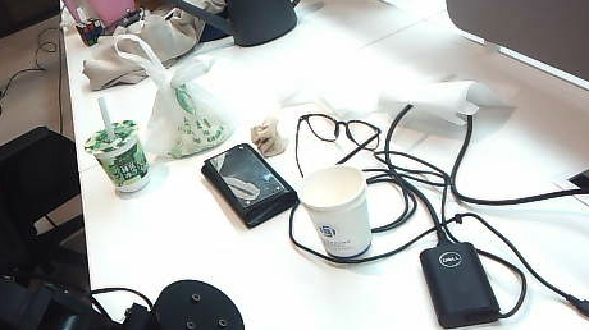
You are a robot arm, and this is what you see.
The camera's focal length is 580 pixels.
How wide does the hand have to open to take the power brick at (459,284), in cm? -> ~5.4 centimetres.
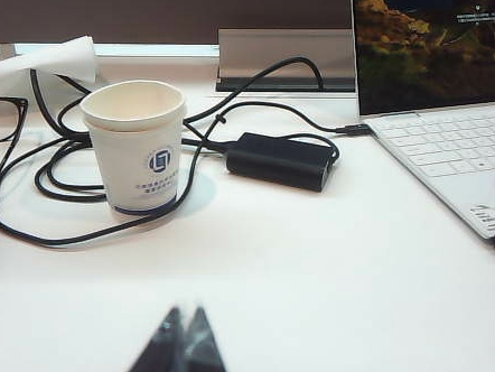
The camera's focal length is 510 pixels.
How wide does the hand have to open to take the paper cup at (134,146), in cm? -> ~6.4 centimetres.
